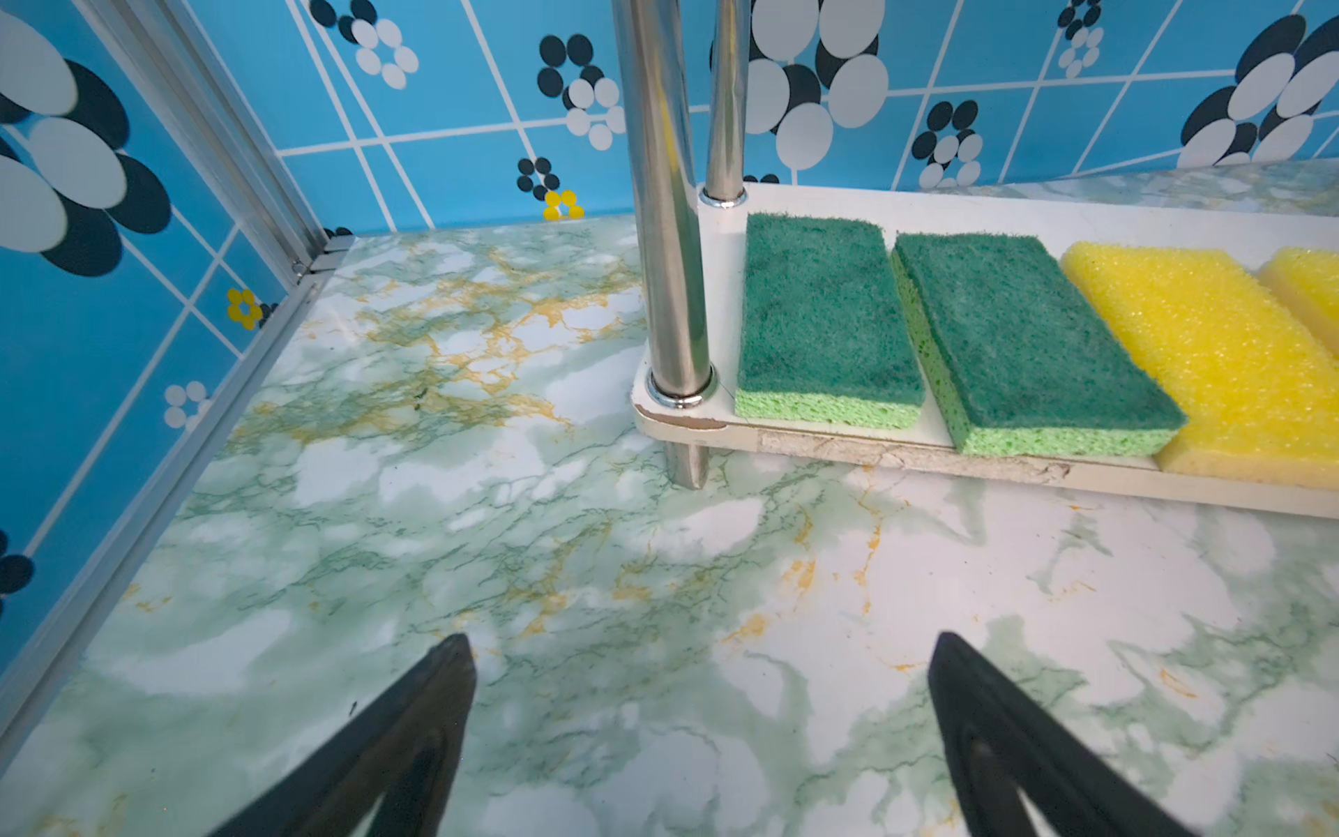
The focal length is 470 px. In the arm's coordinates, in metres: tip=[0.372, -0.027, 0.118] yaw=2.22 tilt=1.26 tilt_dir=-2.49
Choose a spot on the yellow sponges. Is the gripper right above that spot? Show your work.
Yellow sponges: pixel (1197, 349)
Going straight down, the gripper lands at: (700, 764)
Error right in the image: about 0.194 m
Error up in the image: about 0.103 m
Image right, in the arm's axes = (cos(yaw), sin(yaw)) = (cos(2.22), sin(2.22)) = (-0.605, 0.797)
Image up, in the arm's axes = (-sin(yaw), cos(yaw)) = (-0.797, -0.605)
Move = error right * image right + error up * image up = 0.194 * (-0.605, 0.797) + 0.103 * (-0.797, -0.605) = (-0.199, 0.092) m
Target = tip + move = (0.372, -0.027) + (-0.199, 0.092) = (0.173, 0.065) m
Distance to move = sqrt((-0.199)^2 + 0.092^2) = 0.219 m
Lined up (within 0.02 m)? 0.219 >= 0.02, so no
